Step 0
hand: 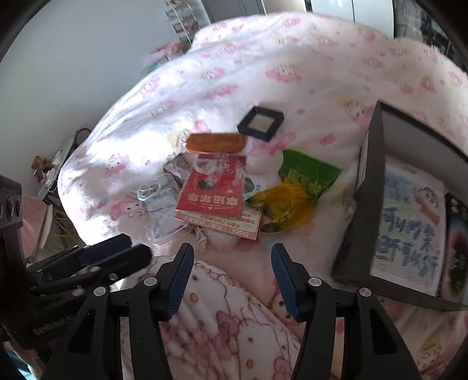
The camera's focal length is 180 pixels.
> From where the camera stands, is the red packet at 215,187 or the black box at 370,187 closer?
the black box
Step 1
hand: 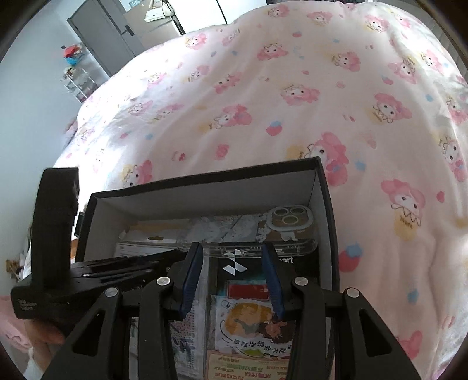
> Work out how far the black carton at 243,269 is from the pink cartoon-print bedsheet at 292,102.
30.1 cm
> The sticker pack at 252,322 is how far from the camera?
14.7 cm
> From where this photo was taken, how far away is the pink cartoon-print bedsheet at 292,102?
29.5 cm
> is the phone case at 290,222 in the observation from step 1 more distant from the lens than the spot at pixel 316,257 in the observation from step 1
yes
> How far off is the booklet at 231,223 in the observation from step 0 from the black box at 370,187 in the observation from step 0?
17.5 cm
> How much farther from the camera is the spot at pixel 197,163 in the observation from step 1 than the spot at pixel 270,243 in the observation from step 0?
6.2 cm
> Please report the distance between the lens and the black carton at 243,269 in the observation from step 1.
17.3 cm
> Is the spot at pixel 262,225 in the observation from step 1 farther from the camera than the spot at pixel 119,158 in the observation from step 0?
no
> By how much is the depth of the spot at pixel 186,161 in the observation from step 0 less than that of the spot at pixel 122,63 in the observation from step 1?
125.8 cm
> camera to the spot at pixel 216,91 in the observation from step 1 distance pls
37.9 cm
